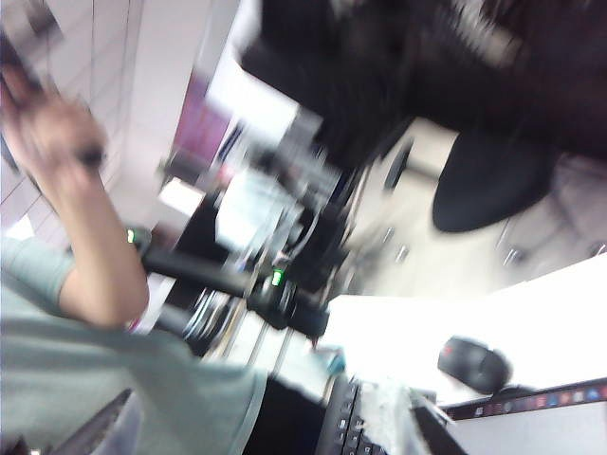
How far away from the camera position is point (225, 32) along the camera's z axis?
4.241 metres

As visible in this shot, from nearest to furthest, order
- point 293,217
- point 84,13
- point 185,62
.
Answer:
point 293,217 → point 84,13 → point 185,62

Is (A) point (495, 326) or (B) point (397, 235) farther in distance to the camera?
(B) point (397, 235)

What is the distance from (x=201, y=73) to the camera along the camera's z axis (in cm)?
461.4

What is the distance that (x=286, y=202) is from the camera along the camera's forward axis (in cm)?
220.0

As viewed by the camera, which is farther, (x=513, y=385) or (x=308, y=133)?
(x=308, y=133)

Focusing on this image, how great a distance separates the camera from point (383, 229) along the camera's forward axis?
2938mm

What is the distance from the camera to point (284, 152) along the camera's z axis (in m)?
4.443

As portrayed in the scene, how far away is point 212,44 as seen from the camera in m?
4.372

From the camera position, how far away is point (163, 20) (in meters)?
4.355

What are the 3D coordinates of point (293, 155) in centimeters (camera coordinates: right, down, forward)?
(-16.0, -72.6, 445.0)

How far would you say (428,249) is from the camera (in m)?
2.217

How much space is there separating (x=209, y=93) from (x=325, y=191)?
1.488 meters

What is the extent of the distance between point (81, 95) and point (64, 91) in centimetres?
26.8

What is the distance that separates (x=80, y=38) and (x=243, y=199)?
2.593m

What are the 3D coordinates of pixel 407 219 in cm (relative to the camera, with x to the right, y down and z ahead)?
(61.1, -4.2, 267.9)

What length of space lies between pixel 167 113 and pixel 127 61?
28.84 inches

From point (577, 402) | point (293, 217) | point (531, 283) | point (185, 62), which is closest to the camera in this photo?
point (577, 402)

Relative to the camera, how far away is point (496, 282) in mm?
1604

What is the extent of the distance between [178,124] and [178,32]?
3.725 ft

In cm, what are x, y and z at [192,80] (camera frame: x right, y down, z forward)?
(-127.0, -158.7, 470.2)

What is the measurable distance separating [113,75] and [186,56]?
76.3 centimetres

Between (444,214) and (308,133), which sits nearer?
(444,214)
